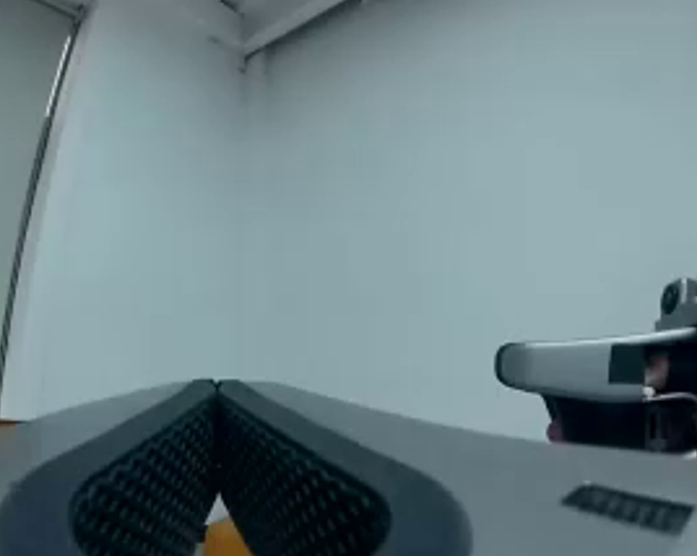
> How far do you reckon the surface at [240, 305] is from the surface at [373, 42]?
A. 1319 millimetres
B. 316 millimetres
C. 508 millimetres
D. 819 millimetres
A. 1319 millimetres
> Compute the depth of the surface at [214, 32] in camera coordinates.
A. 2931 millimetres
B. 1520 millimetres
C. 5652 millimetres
B. 1520 millimetres
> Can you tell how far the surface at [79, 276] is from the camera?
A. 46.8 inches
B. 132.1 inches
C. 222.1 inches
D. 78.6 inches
A. 46.8 inches
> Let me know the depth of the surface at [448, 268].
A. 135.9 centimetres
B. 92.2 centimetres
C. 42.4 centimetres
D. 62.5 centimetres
A. 135.9 centimetres
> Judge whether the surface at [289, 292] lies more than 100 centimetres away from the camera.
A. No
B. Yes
B. Yes
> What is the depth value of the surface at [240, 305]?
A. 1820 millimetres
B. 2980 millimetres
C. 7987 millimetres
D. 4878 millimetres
A. 1820 millimetres
